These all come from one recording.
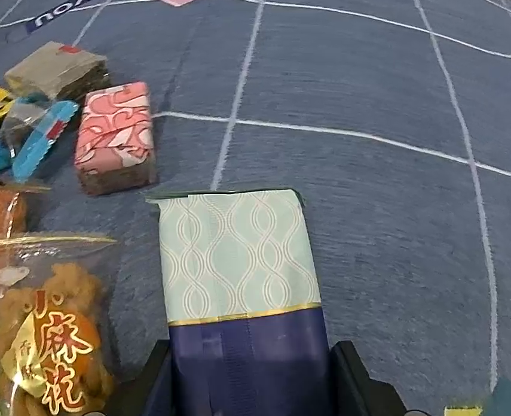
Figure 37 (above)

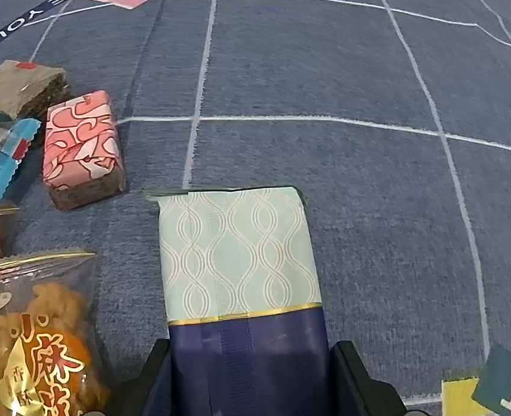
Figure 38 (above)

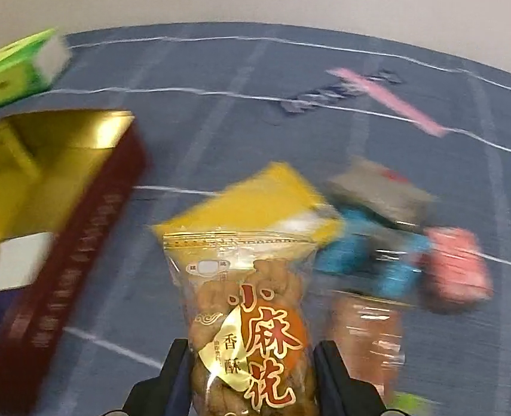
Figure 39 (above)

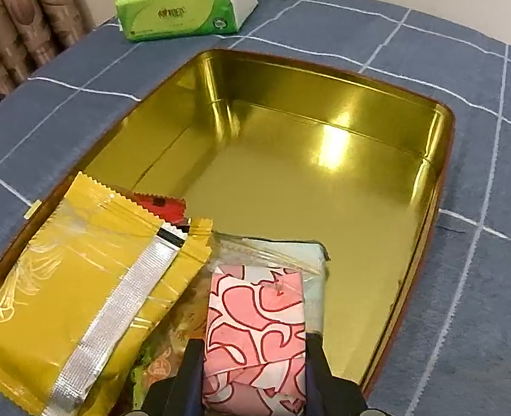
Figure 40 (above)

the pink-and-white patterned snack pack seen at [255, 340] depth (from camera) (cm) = 10.2
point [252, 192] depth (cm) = 22.1
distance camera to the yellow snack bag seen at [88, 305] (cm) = 12.9
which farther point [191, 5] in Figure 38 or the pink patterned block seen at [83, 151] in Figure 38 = point [191, 5] in Figure 38
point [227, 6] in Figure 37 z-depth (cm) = 23.4
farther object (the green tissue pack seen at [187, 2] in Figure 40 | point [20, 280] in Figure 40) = green tissue pack seen at [187, 2] in Figure 40
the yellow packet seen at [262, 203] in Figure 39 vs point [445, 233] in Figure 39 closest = point [445, 233] in Figure 39
